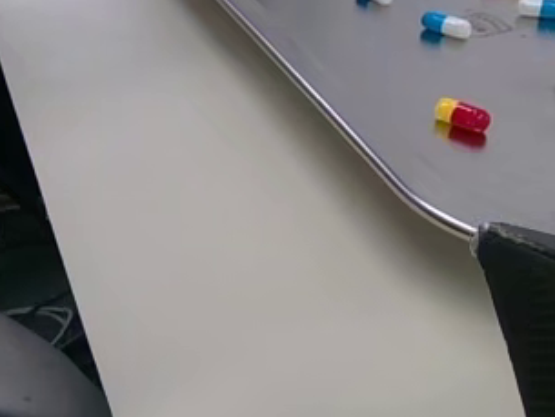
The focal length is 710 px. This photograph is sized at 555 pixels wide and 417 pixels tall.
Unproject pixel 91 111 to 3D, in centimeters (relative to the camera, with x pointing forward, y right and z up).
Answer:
(26.0, -7.1, 3.6)

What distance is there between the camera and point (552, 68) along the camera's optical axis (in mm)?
274

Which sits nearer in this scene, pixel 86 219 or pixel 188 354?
pixel 188 354

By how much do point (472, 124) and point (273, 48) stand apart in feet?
0.22

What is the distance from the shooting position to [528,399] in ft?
0.32

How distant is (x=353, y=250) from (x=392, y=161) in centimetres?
2.8

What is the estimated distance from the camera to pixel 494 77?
0.881 ft

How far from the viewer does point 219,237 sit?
0.662 feet

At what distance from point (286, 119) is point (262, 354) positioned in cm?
10.5

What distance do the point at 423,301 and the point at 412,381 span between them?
25mm

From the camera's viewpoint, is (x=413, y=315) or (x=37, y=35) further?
(x=37, y=35)

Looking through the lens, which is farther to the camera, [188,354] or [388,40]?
[388,40]

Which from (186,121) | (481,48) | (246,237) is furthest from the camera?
(481,48)

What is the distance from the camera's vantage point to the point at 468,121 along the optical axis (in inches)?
9.23

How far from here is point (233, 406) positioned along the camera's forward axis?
156 mm

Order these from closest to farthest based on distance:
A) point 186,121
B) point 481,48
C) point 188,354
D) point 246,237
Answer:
point 188,354 < point 246,237 < point 186,121 < point 481,48

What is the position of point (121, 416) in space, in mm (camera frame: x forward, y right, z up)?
(154, -35, -46)

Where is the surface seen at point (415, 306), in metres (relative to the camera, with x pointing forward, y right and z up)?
(0.179, 0.033, -0.024)

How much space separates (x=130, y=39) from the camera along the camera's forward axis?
311 millimetres

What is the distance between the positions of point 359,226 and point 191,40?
0.467ft

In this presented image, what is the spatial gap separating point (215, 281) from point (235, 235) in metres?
0.02

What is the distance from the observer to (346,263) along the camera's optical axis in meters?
0.19

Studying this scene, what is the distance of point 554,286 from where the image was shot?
0.09 m
